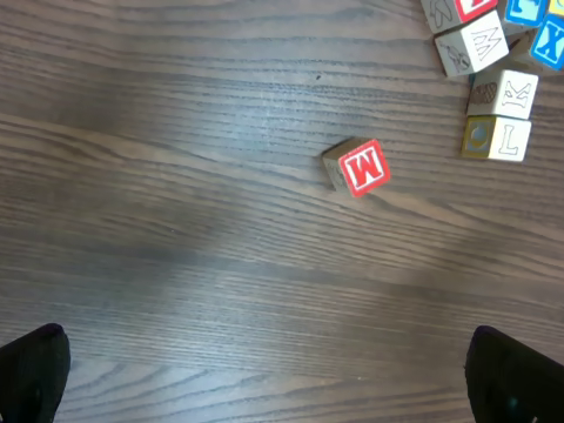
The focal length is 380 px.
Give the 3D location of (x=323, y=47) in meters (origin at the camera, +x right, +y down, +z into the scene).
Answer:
(0.028, -0.112, 0.263)

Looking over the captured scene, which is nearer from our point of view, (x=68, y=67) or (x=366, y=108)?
(x=68, y=67)

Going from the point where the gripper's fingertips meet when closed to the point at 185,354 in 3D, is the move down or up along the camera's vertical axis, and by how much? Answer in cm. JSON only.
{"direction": "down", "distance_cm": 7.4}

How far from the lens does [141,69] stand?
237mm

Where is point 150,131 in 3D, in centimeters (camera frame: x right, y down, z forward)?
(-8.6, -5.3, 24.6)

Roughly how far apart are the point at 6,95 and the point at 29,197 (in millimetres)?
63

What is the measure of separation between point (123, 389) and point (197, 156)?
0.18 m

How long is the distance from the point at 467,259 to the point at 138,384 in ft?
0.93

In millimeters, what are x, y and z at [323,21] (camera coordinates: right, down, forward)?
(28, -128, 259)

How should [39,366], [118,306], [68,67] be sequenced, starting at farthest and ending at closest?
[118,306], [68,67], [39,366]

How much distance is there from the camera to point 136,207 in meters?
0.25

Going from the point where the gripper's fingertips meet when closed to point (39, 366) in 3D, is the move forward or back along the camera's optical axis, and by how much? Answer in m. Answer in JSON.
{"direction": "back", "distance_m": 0.020}

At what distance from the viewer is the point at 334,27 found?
10.30 inches

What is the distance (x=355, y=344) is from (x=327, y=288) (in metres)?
0.06

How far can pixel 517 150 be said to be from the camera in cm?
28.3

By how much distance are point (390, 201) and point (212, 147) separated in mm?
142

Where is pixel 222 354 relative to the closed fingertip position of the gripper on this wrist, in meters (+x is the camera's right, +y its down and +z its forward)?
(-0.040, 0.076, 0.197)

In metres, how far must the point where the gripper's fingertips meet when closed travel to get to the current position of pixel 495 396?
0.05

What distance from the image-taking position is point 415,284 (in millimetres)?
322

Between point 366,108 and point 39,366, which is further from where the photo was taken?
point 366,108

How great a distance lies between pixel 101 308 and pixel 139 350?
43 millimetres

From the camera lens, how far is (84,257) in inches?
9.89

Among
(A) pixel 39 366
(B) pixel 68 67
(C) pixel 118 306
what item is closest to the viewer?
(A) pixel 39 366

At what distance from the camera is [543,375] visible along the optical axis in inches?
2.78

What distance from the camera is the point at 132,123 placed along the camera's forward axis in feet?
0.79

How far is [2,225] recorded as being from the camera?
23.5 cm

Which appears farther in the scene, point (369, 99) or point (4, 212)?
point (369, 99)
